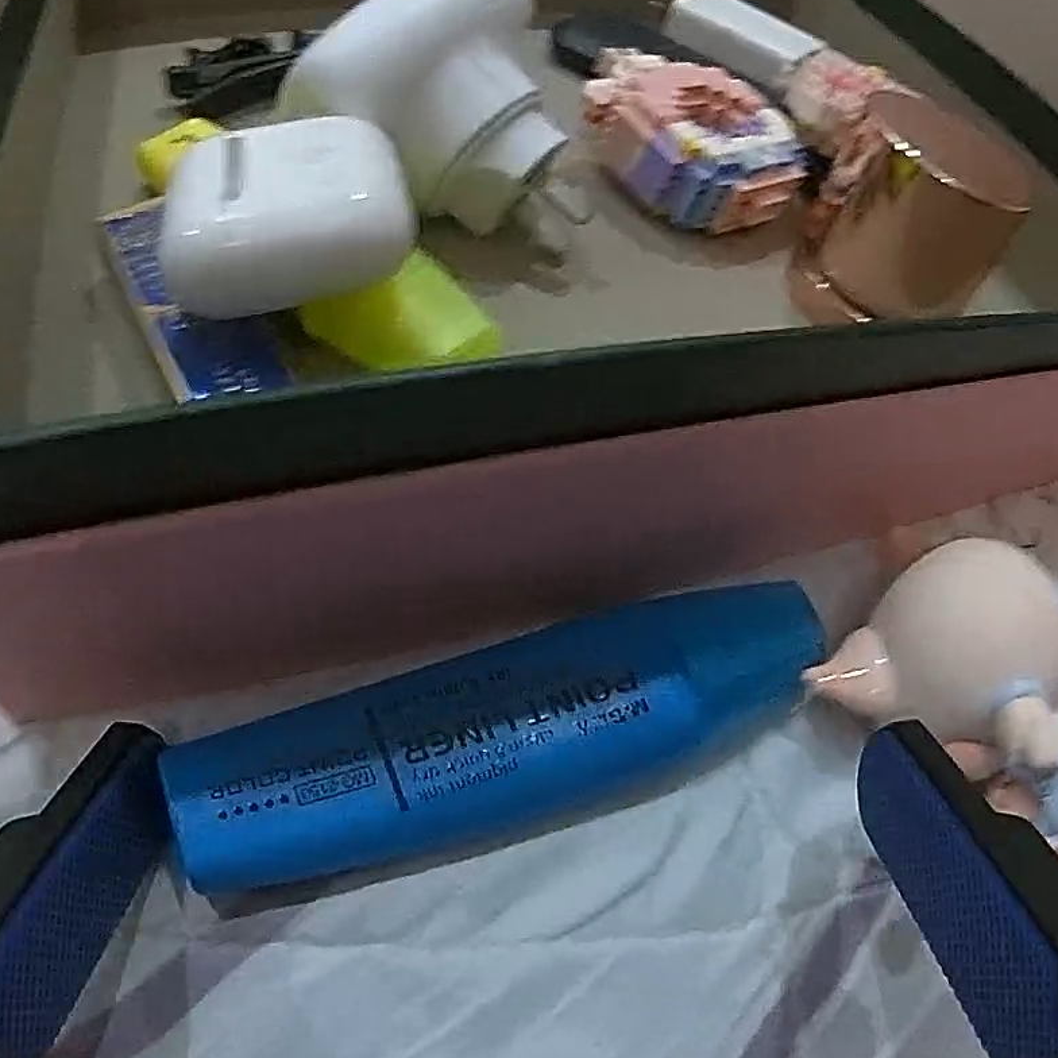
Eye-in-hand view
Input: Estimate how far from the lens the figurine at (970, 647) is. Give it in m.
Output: About 0.114 m
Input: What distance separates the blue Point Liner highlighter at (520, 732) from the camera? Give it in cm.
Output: About 10.8 cm
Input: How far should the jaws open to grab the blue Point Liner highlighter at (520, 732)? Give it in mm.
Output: About 25 mm
